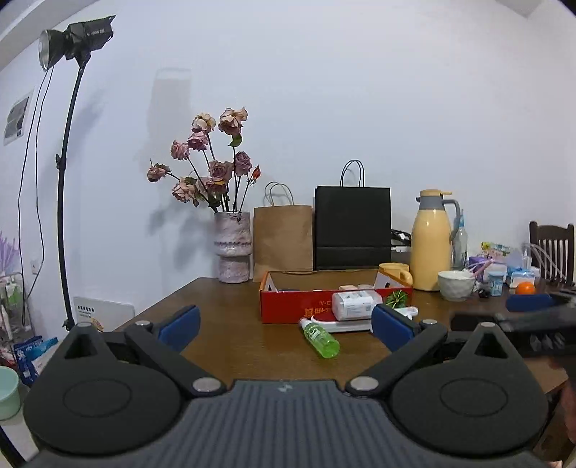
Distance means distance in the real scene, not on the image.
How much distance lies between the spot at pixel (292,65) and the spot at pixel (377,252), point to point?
The 3D distance between the spot at pixel (292,65) and the spot at pixel (377,252) comes to 80.0 centimetres.
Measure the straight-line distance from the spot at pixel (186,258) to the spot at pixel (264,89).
The direct distance between the spot at pixel (186,258) and the spot at pixel (264,89) works out to 73.3 centimetres.
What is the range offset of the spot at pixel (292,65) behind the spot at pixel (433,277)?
Along the optical axis, the spot at pixel (292,65) is offset behind the spot at pixel (433,277) by 20.9 centimetres.
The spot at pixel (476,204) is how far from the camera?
The distance from the camera to the spot at pixel (476,204) is 92.2 centimetres.
